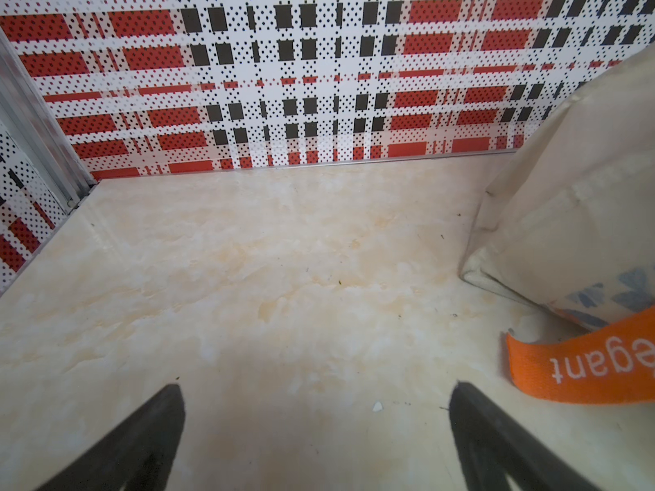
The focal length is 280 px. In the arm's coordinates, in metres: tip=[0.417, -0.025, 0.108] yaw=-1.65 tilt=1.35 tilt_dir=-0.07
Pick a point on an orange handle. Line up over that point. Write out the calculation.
Orange handle: pixel (600, 365)
Spot straight below the gripper: (322, 477)
Gap right in the picture ≈ 0.155 m
Gap up in the picture ≈ 0.034 m
Picture right, in the arm's axes = (cos(yaw), sin(yaw)) = (cos(-1.65), sin(-1.65)) = (-0.079, -0.997)
Picture up, in the arm's axes = (-sin(yaw), cos(yaw)) = (0.997, -0.079)
Move = gap right × picture right + gap up × picture up = 0.155 × (-0.079, -0.997) + 0.034 × (0.997, -0.079) = (0.022, -0.157) m
New position = tip + move = (0.417, -0.025) + (0.022, -0.157) = (0.439, -0.182) m
Length of the move = √(0.022² + (-0.157)²) = 0.159 m
Lined up before moving (within 0.02 m)? 0.159 ≥ 0.02, so no
